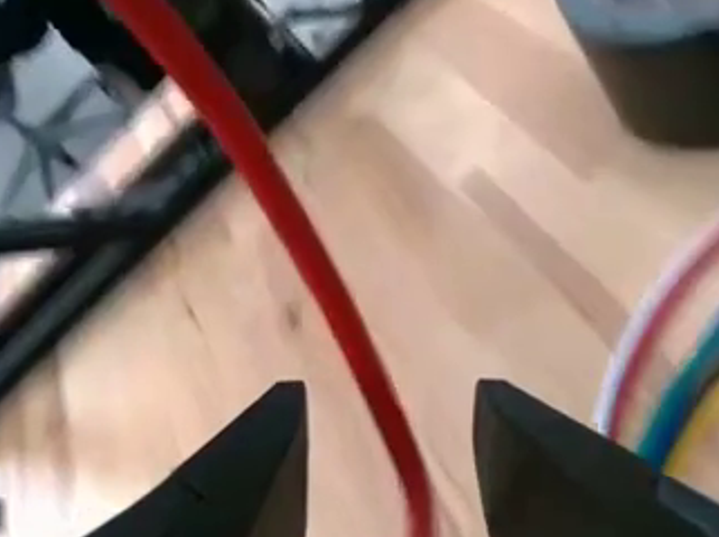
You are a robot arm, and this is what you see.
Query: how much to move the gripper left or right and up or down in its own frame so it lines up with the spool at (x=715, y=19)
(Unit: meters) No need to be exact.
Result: 0.12 meters to the right / 0.05 meters up
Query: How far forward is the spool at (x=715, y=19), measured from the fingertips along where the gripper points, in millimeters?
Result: 166 millimeters
